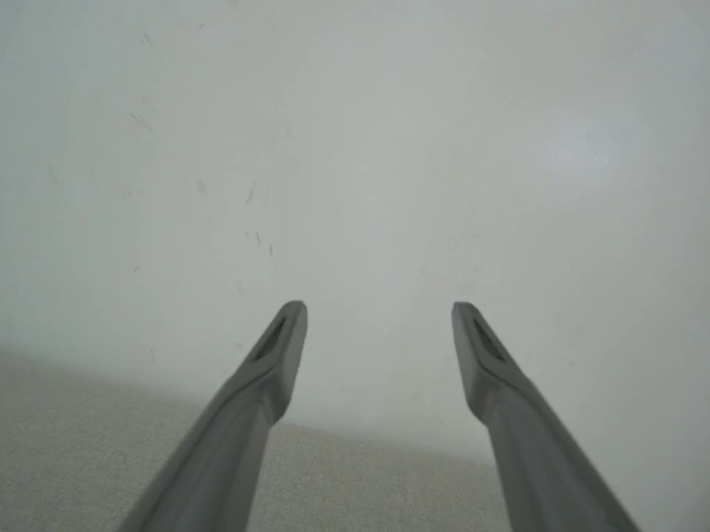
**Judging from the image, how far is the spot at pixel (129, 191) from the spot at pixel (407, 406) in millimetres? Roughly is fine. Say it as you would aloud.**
Four hundred eighty-six millimetres

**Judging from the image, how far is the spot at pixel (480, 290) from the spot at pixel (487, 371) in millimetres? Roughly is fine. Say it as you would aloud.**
Four hundred twenty-six millimetres

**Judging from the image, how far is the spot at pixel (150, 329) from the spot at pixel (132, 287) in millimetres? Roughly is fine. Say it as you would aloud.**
Sixty-four millimetres

